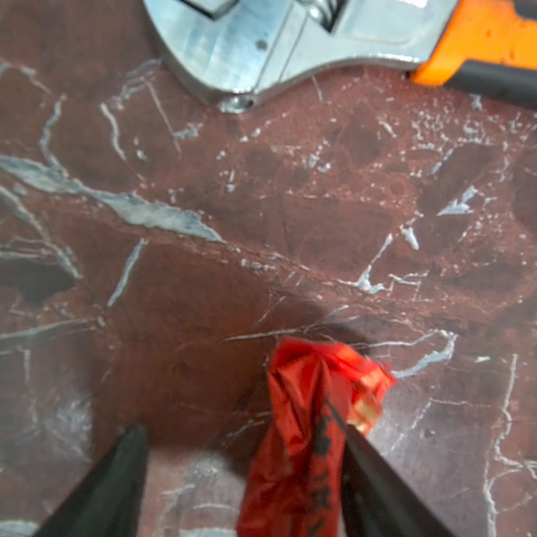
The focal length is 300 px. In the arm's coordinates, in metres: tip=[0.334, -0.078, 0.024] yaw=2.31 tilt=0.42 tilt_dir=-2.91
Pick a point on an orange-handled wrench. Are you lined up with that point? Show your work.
Orange-handled wrench: at (276, 42)
Spot straight below the gripper: (234, 421)
Error right in the image ~ 0.009 m
Error up in the image ~ 0.106 m
Image right, in the arm's axes = (cos(yaw), sin(yaw)) = (cos(2.31), sin(2.31)) = (-0.674, 0.739)
Image up, in the arm's axes = (-sin(yaw), cos(yaw)) = (-0.739, -0.674)
Move = error right * image right + error up * image up = 0.009 * (-0.674, 0.739) + 0.106 * (-0.739, -0.674) = (-0.084, -0.065) m
Goal = tip + move = (0.334, -0.078) + (-0.084, -0.065) = (0.250, -0.143) m
Length of the move = sqrt((-0.084)**2 + (-0.065)**2) = 0.106 m
Lined up (within 0.02 m)? 0.106 >= 0.02, so no
